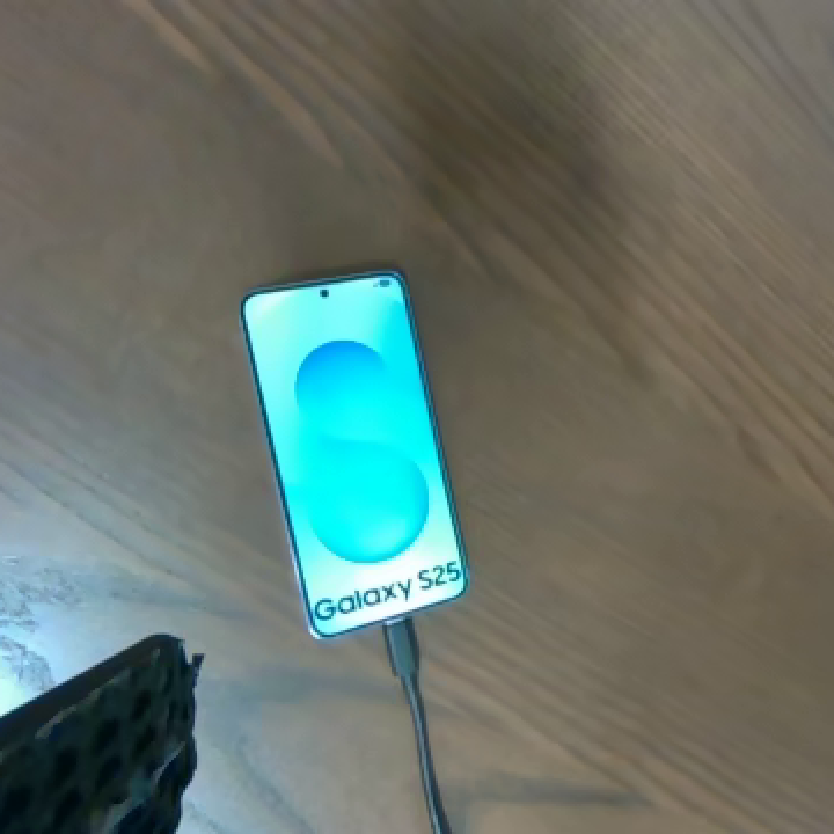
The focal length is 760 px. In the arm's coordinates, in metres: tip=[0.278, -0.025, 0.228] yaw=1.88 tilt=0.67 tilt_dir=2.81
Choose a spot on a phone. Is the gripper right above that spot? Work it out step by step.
Phone: at (327, 327)
Going straight down, the gripper lands at: (280, 534)
Offset right in the image ~ 0.016 m
Offset up in the image ~ 0.085 m
Image right, in the arm's axes = (cos(yaw), sin(yaw)) = (cos(1.88), sin(1.88)) = (-0.304, 0.953)
Image up, in the arm's axes = (-sin(yaw), cos(yaw)) = (-0.953, -0.304)
Move = offset right * image right + offset up * image up = 0.016 * (-0.304, 0.953) + 0.085 * (-0.953, -0.304) = (-0.086, -0.011) m
Goal = tip + move = (0.278, -0.025) + (-0.086, -0.011) = (0.192, -0.036) m
Distance to move = sqrt((-0.086)**2 + (-0.011)**2) = 0.087 m
Lined up (within 0.02 m)? 0.087 >= 0.02, so no
